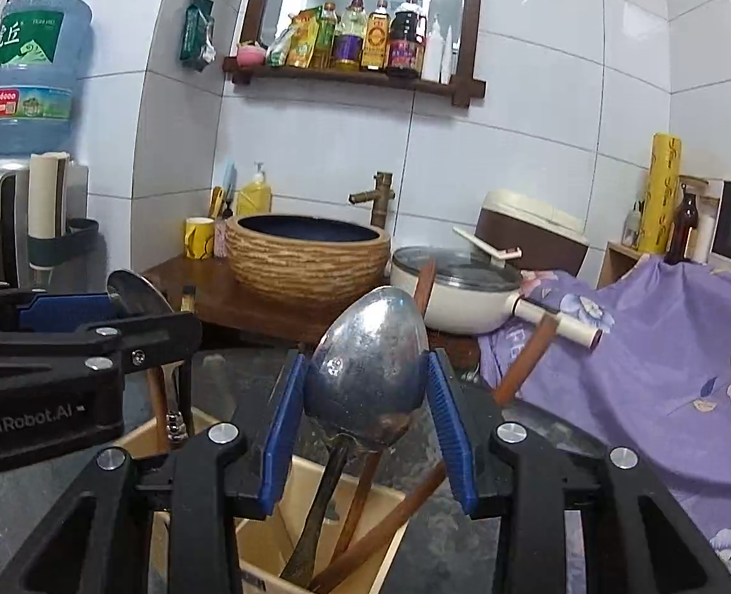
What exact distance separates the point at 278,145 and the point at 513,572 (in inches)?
46.71

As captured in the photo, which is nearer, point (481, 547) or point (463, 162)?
point (481, 547)

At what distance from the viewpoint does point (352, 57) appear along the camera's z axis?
2.973 ft

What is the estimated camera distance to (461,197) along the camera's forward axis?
42.73 inches

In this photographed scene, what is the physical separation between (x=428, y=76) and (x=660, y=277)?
2.655 ft

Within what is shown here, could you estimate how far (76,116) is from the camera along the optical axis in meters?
0.70

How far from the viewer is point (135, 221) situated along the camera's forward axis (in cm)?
79.4

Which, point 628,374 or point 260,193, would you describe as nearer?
point 628,374

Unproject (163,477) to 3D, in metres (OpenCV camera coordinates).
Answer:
(-0.043, 0.040, 0.069)

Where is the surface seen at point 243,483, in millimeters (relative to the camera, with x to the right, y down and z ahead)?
(-24, 38, 70)

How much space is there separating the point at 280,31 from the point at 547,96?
85.4 centimetres

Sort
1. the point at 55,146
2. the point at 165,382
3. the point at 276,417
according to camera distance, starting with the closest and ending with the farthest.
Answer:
the point at 276,417
the point at 165,382
the point at 55,146

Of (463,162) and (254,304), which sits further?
(463,162)

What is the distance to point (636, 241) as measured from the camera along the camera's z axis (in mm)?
976

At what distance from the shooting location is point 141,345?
0.11 metres

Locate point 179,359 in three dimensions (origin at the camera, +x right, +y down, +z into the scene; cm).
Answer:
(-6.9, 2.5, 13.3)

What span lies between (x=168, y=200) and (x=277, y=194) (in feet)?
1.12

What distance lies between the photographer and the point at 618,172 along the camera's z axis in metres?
1.00

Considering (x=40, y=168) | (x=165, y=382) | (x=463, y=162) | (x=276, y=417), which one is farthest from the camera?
(x=463, y=162)

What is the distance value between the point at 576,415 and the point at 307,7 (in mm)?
1295

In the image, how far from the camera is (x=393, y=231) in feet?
3.72

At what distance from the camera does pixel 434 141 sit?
1.04m

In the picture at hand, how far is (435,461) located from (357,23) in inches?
41.81
